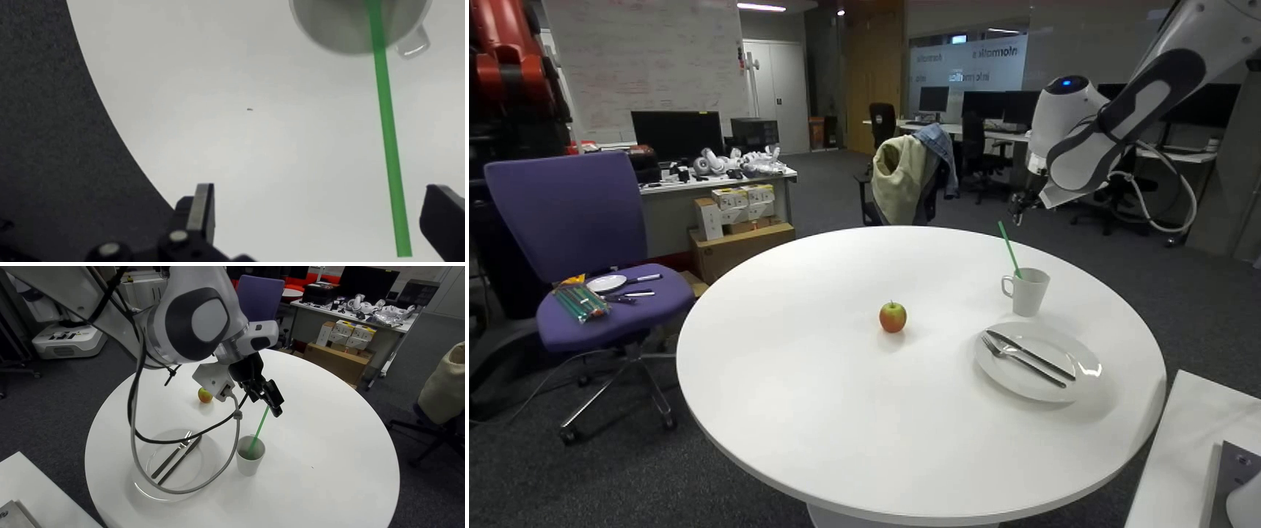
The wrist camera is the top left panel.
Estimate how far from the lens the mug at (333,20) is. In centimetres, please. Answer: 29 centimetres, roughly.
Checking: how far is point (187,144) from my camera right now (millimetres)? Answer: It's about 543 millimetres away.
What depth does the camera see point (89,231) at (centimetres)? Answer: It's roughly 257 centimetres from the lens.
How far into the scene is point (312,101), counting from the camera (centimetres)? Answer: 43 centimetres from the camera.
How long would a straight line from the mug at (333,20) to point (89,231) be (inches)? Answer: The distance is about 103 inches.
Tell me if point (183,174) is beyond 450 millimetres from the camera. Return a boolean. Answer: true
